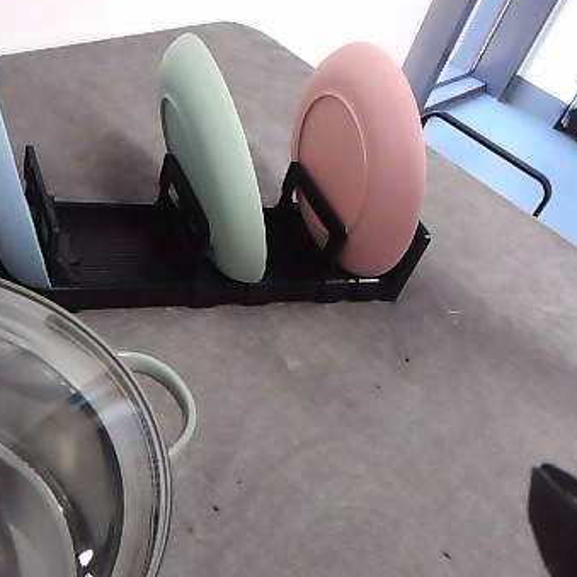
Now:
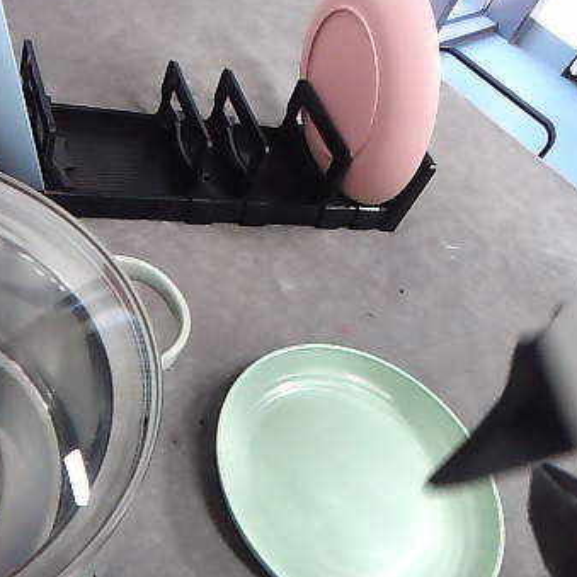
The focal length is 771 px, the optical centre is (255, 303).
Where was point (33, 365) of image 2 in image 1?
[44, 464]
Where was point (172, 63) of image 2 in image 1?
[168, 155]
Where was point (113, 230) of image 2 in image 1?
[118, 320]
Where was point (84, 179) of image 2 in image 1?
[88, 272]
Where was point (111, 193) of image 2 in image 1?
[115, 284]
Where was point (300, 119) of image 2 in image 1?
[295, 198]
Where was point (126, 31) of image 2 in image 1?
[123, 126]
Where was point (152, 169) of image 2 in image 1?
[154, 257]
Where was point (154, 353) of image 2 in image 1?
[159, 443]
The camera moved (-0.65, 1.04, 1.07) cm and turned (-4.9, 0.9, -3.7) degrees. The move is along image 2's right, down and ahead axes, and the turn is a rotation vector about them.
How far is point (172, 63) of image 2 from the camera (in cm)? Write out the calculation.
Match in image 1: (168, 155)
Lens distortion: small
Without the rotation = (168, 155) rotated by (4.9, -0.9, 3.7) degrees = (166, 79)
Parallax in y = 79 − 63 = 16 px
Pixels from centre = 79 − 303 = -224 px
Depth = (focal length × move down − pixels from centre × move ahead) ÷ parallax = (771 × 1.04 − (-224) × 1.07) ÷ 16 = (801.84 − (-239.68)) ÷ 16 = 1041.52 ÷ 16 = 65.1 cm
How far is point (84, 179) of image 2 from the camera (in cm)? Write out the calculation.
Match in image 1: (88, 272)
Lens distortion: small
Without the rotation = (88, 272) rotated by (4.9, -0.9, 3.7) degrees = (78, 194)
Parallax in y = 194 − 179 = 15 px
Pixels from centre = 194 − 303 = -109 px
Depth = (focal length × move down − pixels from centre × move ahead) ÷ parallax = (771 × 1.04 − (-109) × 1.07) ÷ 15 = (801.84 − (-116.63)) ÷ 15 = 918.47 ÷ 15 = 61.2 cm
